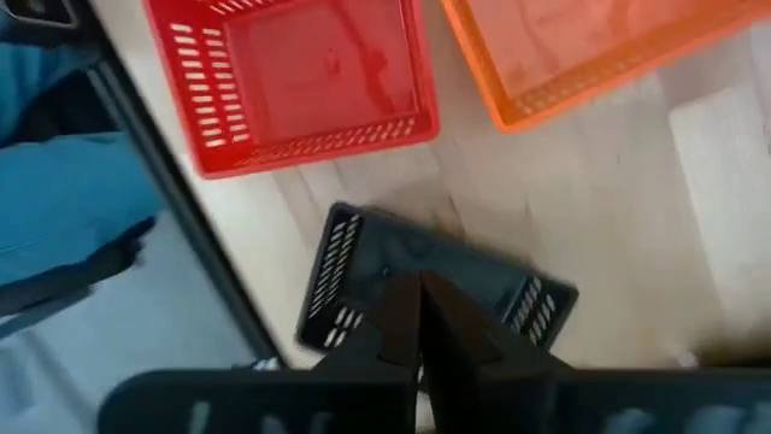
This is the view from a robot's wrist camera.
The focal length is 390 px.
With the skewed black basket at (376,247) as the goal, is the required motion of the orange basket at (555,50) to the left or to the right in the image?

left

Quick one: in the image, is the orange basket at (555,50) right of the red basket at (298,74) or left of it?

right

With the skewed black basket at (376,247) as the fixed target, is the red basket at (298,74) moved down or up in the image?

down

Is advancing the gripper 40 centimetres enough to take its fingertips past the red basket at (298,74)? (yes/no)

yes

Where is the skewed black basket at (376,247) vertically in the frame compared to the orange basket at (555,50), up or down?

down

